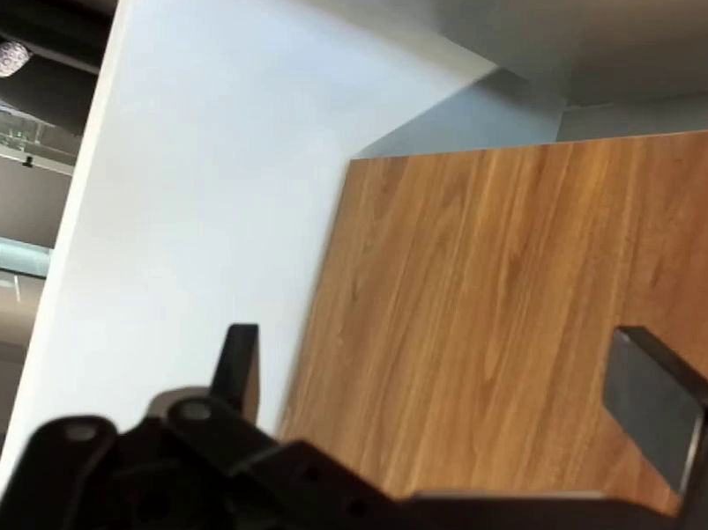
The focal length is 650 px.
Which is the more distant of the smooth white wall at [205, 158] and the brown wood-grain cabinet door at [480, 289]? -> The smooth white wall.
What distance separates pixel [33, 261] from the camera? -> 446.5 centimeters, roughly.
Pixel [585, 23]: less than 95 centimeters from camera? True or false? -> True.
Which is more close to camera, pixel [540, 180] or pixel [601, 464]? -> Looks like pixel [601, 464].
In this image, is pixel [3, 148] over 800 centimeters away from the camera? True or false? -> False.
whether pixel [146, 122] is farther from the viewer than pixel [535, 173]
True or false? -> True.
